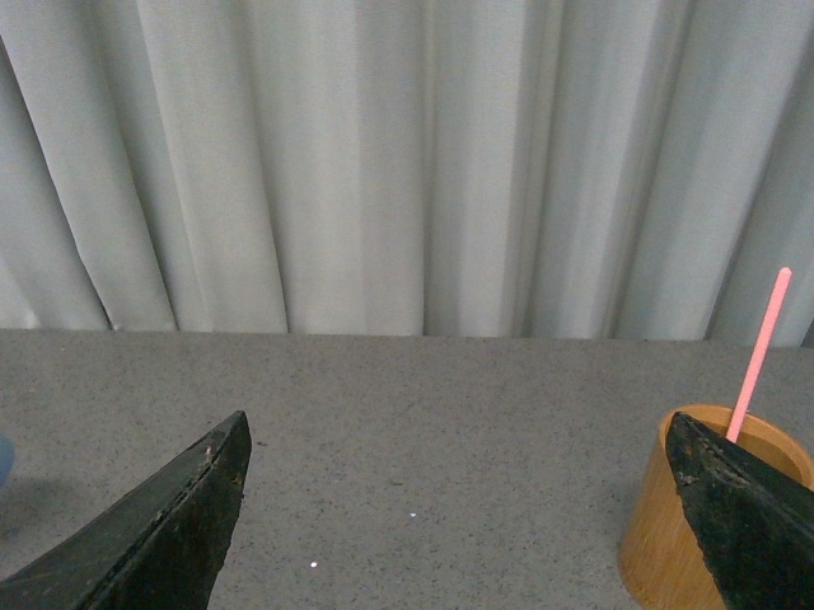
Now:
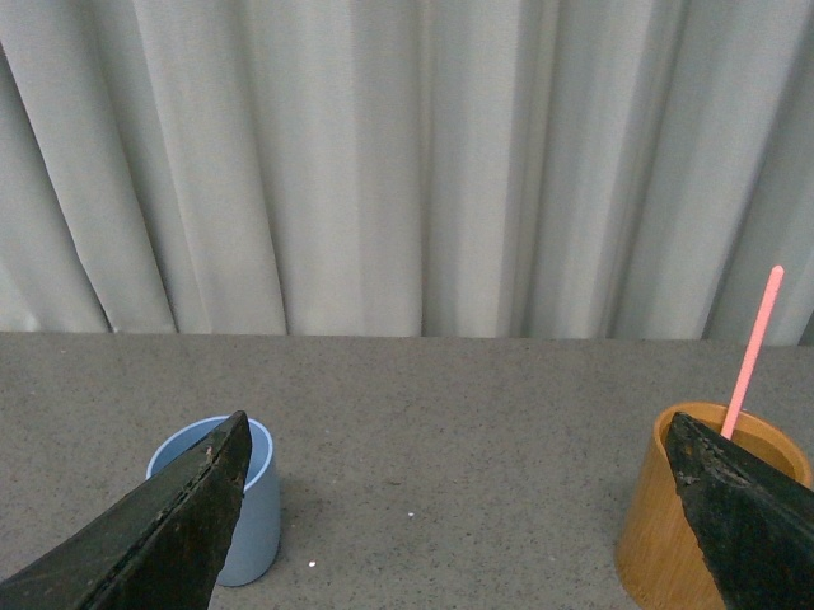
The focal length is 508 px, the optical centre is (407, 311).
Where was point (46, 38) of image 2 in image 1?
[47, 33]
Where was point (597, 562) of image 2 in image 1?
[600, 564]
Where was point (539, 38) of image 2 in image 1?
[544, 37]
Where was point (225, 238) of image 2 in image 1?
[227, 235]
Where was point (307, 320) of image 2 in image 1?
[308, 319]
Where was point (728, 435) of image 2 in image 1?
[733, 437]
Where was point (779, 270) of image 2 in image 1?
[786, 271]
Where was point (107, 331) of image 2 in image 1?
[107, 328]
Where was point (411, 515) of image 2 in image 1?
[413, 515]
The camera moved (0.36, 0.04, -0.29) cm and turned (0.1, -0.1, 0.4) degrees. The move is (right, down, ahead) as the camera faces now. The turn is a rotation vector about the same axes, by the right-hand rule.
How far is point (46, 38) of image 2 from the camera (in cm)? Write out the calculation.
Match in image 1: (47, 33)
Lens distortion: small
Corrected for the turn = (47, 33) rotated by (-0.1, 0.1, -0.4) degrees = (47, 37)
Disparity in x = 47 - 46 = 1 px, too small to triangulate
Depth ≈ 46.1 cm
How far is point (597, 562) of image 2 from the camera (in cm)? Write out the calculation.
Match in image 1: (600, 564)
Lens distortion: small
Corrected for the turn = (600, 564) rotated by (-0.1, 0.1, -0.4) degrees = (603, 564)
Disparity in x = 603 - 597 = 6 px, too small to triangulate
Depth ≈ 37.6 cm
